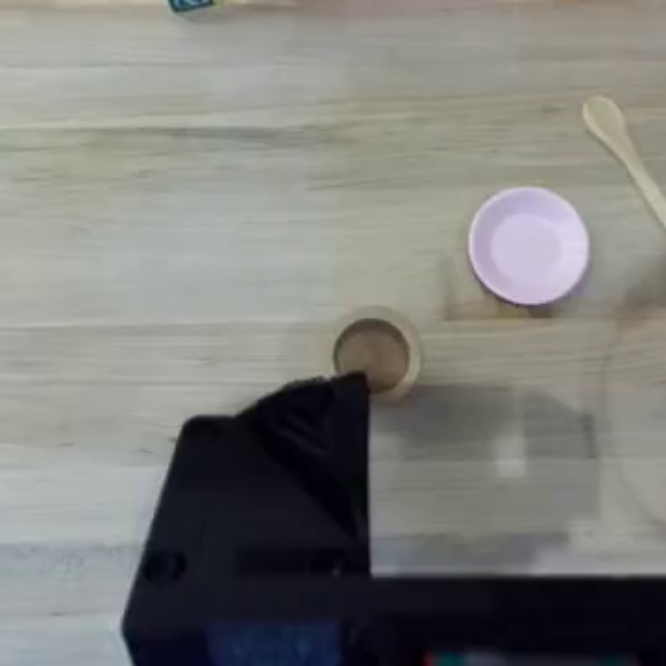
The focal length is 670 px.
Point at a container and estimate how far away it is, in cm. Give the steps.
Pixel: (376, 352)
Edge pixels: (341, 329), (419, 372)
Span in pixels = √((419 - 341)² + (372 - 329)²) = 89 px
Real span ≈ 5.1 cm
Depth = focal length · real span / span in pixels = 670 · 5.1 / 89 = 38.4 cm
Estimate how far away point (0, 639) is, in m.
0.415
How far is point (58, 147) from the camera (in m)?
0.459
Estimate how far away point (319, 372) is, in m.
0.439
